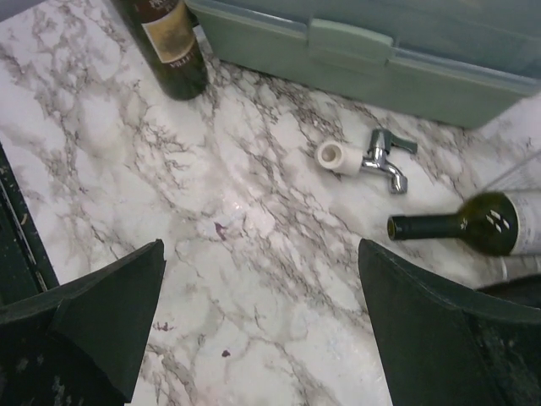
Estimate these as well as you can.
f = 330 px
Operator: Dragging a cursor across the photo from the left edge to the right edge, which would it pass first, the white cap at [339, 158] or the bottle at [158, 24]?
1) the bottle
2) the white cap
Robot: 1
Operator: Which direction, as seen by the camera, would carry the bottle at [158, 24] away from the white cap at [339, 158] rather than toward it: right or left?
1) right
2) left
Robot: 2
